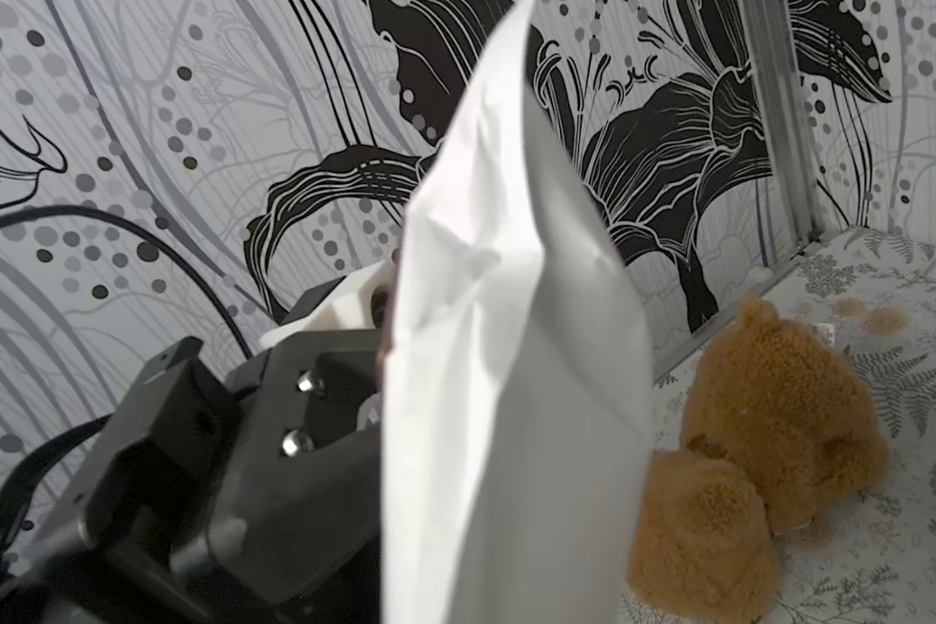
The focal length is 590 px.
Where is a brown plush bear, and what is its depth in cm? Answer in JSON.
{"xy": [782, 438], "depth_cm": 43.9}
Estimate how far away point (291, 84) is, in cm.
49.0
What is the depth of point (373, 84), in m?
0.519
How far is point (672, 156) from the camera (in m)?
0.688
